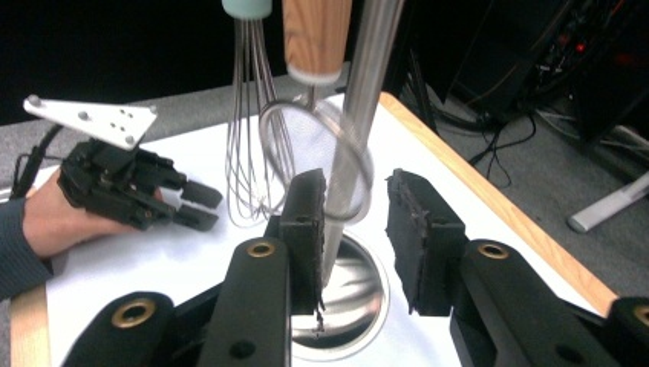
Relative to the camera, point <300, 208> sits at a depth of 8.1cm.
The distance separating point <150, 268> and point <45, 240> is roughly 9.3cm.
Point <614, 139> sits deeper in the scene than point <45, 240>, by 135.6cm.
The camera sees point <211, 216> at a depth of 34.1cm.
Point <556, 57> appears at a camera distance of 152.1cm.
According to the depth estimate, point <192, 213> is 33.0cm from the camera.
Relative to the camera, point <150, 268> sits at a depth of 34.5cm.
